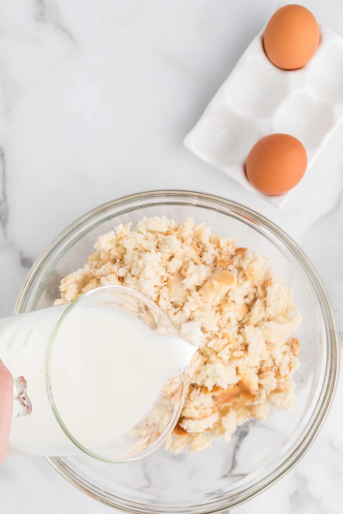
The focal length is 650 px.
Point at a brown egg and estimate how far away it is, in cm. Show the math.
Pixel: (291, 37)
Edges: (283, 69), (299, 5)
Apparent size = sqrt((299 - 283)^2 + (69 - 5)^2) = 66 px
Real size ≈ 5.1 cm
Distance from the camera = focal length * real size / apparent size = 650 * 5.1 / 66 = 50.2 cm
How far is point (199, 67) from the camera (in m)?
0.533
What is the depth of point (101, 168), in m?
0.534
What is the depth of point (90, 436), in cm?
38.2
